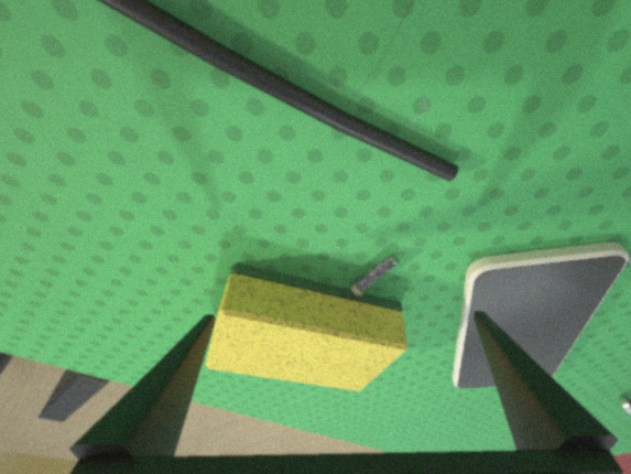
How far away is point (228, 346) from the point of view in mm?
172

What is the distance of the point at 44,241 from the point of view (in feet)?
0.554

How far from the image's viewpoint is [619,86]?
0.101 metres

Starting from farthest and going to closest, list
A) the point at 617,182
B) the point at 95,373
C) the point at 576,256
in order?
the point at 95,373 → the point at 576,256 → the point at 617,182

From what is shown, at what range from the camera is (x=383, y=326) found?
17.2 cm

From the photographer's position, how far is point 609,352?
0.724 ft

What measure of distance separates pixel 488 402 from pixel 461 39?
314 millimetres

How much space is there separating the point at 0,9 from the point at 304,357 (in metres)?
0.167

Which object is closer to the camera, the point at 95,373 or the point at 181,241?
the point at 181,241

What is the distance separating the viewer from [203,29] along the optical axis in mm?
102

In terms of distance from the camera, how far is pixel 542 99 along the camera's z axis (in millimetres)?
106

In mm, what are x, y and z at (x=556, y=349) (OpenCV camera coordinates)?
(159, 75, 205)

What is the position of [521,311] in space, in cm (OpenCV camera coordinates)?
(11.5, 4.2, 17.6)

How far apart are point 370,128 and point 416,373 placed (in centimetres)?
21.1

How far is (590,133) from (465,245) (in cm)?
6.4

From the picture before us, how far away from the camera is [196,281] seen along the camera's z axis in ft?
0.606

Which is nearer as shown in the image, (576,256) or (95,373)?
(576,256)
